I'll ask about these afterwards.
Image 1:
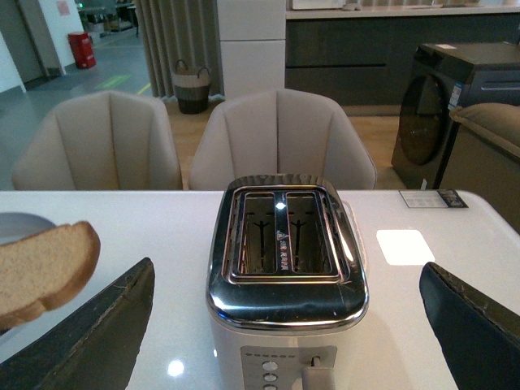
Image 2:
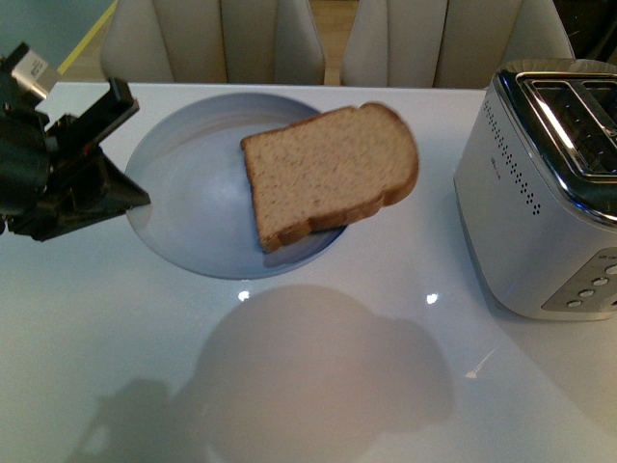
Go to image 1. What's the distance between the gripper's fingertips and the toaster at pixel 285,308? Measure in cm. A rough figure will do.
The gap is 18 cm.

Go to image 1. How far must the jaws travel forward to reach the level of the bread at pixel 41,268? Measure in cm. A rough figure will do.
Around 11 cm forward.

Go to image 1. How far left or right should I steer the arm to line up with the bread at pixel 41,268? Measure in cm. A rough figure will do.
For the bread at pixel 41,268: 18 cm left.

